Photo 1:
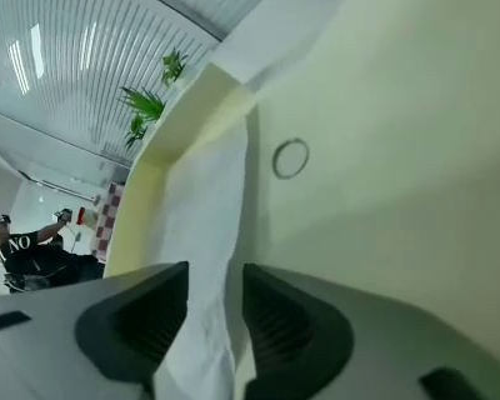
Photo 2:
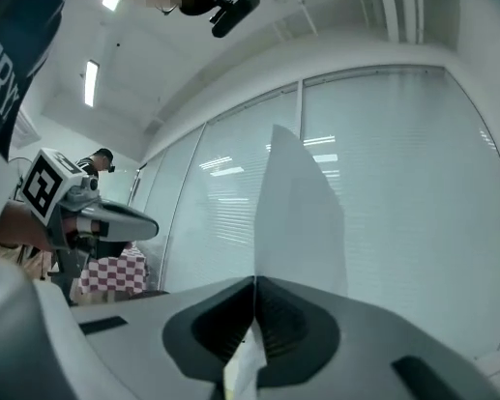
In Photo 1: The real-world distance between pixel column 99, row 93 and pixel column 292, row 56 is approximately 740 mm.
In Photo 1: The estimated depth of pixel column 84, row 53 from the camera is 323 mm.
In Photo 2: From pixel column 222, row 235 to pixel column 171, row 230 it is 688 mm.
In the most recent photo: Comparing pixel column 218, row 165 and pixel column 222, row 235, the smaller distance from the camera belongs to pixel column 222, row 235.
